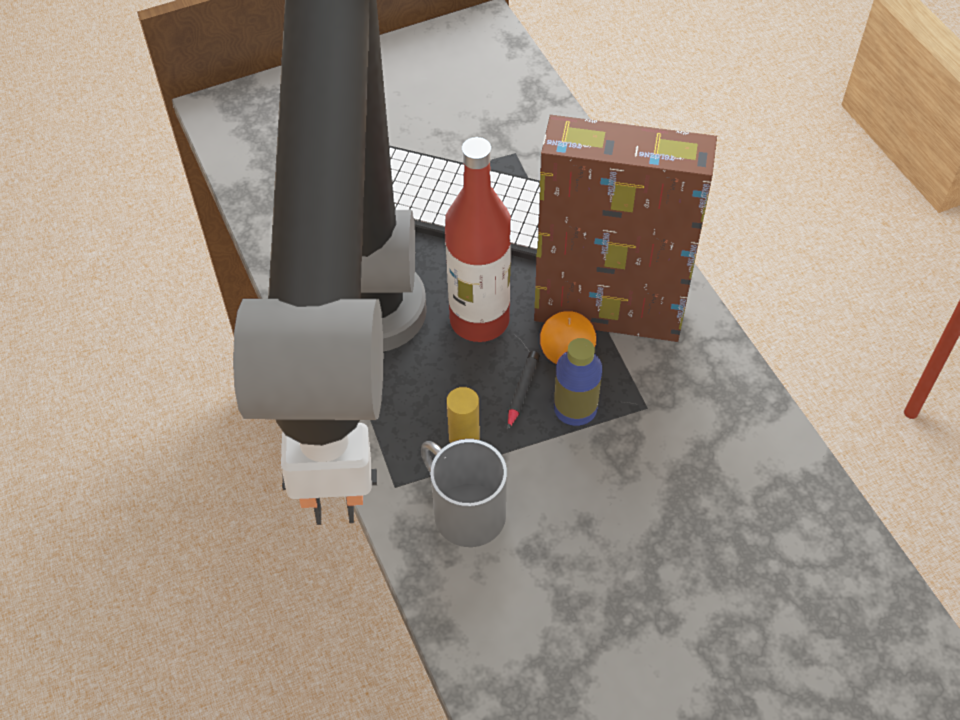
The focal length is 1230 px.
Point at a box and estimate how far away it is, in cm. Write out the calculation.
Position in the image: (620, 223)
Endpoints: (538, 218), (699, 239)
Size in pixels = √((699 − 538)² + (239 − 218)²) = 162 px
Real size ≈ 18.1 cm
Distance from the camera = focal length × real size / size in pixels = 1230 × 18.1 / 162 = 137.4 cm
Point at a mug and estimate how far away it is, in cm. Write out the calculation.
Position in the image: (467, 483)
Endpoints: (463, 440), (466, 546)
Size in pixels = √((466 − 463)² + (546 − 440)²) = 106 px
Real size ≈ 11.9 cm
Distance from the camera = focal length × real size / size in pixels = 1230 × 11.9 / 106 = 138.1 cm
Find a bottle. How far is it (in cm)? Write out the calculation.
Position in the image: (577, 383)
Endpoints: (556, 380), (600, 383)
Size in pixels = √((600 − 556)² + (383 − 380)²) = 44 px
Real size ≈ 5.0 cm
Distance from the camera = focal length × real size / size in pixels = 1230 × 5.0 / 44 = 139.8 cm
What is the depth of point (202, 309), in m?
2.551
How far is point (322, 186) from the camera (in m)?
1.015
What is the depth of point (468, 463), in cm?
137.7
